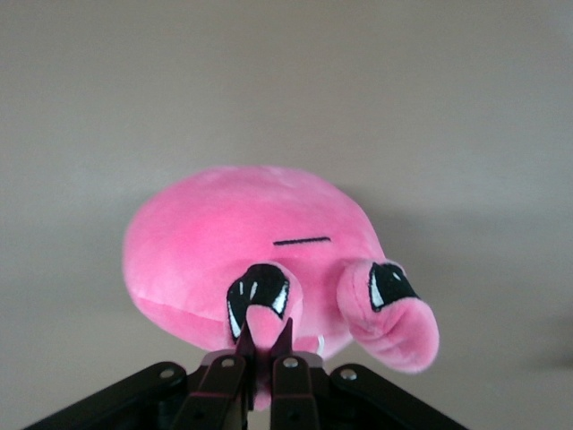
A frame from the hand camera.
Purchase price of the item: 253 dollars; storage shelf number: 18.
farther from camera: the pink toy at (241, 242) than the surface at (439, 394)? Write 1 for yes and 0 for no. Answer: 0
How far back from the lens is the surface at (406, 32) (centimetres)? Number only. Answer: 40.7
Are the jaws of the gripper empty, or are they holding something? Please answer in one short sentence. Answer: The jaws are holding part of a soft object.
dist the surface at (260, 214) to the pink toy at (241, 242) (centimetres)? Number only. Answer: 2.1
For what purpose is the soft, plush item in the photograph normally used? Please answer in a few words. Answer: Play, cuddling or decoration
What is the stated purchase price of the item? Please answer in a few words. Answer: 253 dollars
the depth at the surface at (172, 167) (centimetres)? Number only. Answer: 41.0
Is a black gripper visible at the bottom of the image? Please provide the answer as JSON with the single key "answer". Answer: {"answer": "yes"}
